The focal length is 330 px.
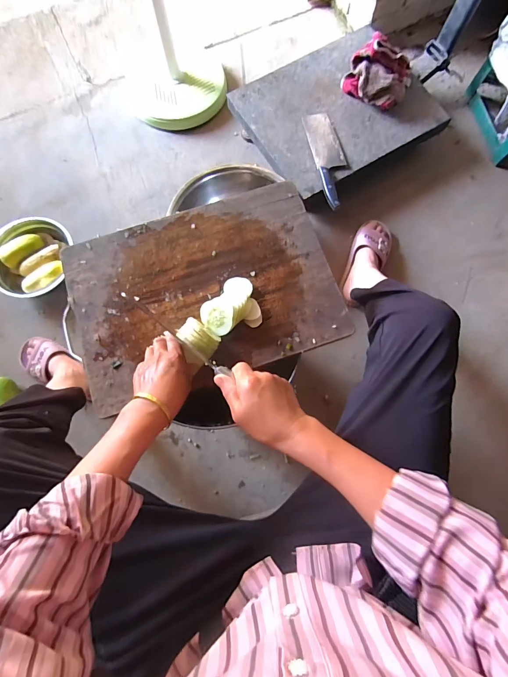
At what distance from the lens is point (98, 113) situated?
106.7 centimetres

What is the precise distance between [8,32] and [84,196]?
772 mm

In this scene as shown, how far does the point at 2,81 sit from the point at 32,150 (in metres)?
0.322

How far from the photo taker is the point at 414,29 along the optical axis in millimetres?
1045

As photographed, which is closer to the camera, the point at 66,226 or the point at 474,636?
the point at 474,636

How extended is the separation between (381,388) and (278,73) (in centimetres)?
97.4

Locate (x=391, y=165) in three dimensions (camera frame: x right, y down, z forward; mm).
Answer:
(413, -519, 984)

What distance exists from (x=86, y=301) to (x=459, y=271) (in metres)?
0.978

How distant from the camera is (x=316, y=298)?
56.6 centimetres

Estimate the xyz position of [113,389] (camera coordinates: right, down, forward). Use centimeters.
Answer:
(-22.9, 8.3, 53.3)

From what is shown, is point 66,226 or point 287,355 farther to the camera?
point 66,226

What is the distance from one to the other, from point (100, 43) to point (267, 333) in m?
1.294

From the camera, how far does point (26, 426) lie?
452 millimetres

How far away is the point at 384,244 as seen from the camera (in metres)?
0.908

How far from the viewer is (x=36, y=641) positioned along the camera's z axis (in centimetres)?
23.9

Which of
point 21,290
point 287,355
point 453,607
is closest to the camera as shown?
point 453,607

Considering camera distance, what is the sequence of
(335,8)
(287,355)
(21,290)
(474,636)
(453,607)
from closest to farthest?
(474,636) → (453,607) → (287,355) → (21,290) → (335,8)

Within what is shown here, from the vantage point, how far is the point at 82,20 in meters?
1.141

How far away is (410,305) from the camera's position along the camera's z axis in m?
0.501

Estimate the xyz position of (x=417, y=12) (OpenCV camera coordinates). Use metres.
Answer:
(0.512, -1.020, 1.023)

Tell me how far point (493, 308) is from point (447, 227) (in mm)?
274

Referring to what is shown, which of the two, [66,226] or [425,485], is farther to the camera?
[66,226]

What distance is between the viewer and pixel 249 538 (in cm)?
44.1
